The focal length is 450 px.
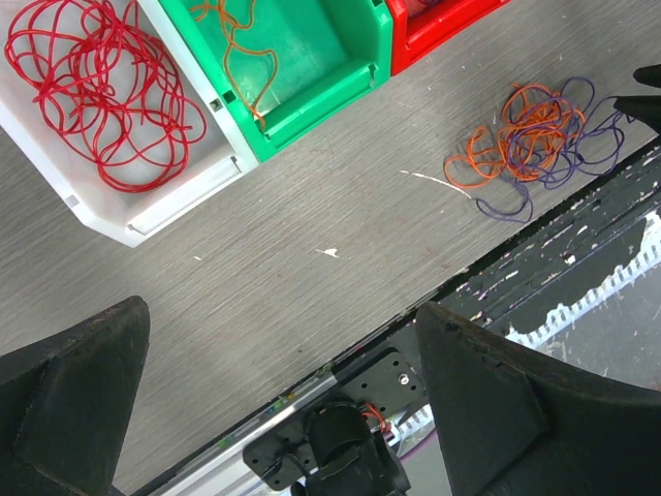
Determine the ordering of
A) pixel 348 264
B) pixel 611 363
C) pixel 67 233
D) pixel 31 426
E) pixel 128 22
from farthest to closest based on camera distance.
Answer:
pixel 611 363 → pixel 348 264 → pixel 67 233 → pixel 128 22 → pixel 31 426

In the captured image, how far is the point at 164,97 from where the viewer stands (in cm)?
33.1

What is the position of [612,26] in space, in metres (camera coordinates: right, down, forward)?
(0.252, -0.199, 0.424)

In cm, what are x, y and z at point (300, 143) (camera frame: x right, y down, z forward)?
(-2.7, -8.9, 37.9)

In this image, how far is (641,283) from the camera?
20.90 inches

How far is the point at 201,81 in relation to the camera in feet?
0.89

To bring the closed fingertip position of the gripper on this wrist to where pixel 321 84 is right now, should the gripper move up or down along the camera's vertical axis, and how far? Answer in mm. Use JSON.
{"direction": "up", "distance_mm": 143}

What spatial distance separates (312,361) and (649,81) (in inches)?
14.73

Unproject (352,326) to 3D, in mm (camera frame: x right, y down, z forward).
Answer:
(21, 78, 453)

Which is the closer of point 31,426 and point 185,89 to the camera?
point 31,426

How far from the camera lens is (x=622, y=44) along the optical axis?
0.43 metres

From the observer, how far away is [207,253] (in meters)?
0.39

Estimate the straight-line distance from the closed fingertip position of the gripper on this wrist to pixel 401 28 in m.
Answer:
0.24

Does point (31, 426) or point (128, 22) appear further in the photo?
point (128, 22)

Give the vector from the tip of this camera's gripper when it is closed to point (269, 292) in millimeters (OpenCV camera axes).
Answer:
(-41, 23, 268)

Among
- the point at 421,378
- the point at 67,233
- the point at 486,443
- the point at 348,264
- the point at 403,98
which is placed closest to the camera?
the point at 486,443

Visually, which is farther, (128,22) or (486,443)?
(128,22)

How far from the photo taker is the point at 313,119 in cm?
33.9

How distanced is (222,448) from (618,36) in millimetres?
549

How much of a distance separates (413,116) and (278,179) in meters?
0.13

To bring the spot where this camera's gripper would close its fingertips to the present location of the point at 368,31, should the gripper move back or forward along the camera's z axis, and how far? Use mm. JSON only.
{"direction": "forward", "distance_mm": 159}

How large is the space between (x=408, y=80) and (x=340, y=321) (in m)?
0.23

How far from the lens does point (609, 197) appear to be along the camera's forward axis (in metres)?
0.49

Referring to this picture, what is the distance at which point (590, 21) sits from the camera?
416 millimetres

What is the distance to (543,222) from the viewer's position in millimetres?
480

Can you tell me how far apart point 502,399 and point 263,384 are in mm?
385

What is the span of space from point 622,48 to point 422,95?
197 millimetres
